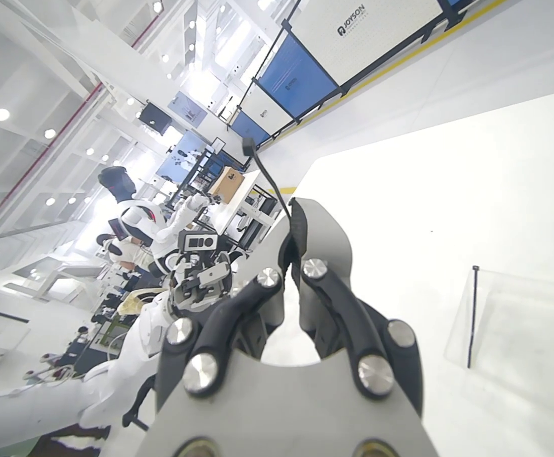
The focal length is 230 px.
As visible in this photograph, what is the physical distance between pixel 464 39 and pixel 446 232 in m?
2.236

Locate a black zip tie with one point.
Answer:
[268,176]

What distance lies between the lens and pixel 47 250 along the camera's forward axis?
514.3 centimetres

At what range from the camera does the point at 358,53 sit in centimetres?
234.5

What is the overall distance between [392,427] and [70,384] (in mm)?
756

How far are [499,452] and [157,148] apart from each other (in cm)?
591.9

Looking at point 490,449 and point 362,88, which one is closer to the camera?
point 490,449

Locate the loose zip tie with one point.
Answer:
(473, 317)

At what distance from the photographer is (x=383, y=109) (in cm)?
193.5

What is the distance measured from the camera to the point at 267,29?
173.13 inches

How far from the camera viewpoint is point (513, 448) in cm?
16.2

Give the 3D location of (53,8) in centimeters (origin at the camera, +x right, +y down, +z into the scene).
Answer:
(-275.1, -275.1, 298.3)

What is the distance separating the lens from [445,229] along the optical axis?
28.3 cm

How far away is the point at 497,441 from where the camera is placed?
0.171 m

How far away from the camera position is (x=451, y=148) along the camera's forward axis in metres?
0.335

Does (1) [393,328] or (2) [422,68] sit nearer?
(1) [393,328]

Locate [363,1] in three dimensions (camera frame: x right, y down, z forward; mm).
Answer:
(828, -2166, 1904)

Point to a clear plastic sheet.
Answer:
(530, 316)

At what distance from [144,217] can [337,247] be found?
1782 mm

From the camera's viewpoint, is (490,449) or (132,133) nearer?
(490,449)
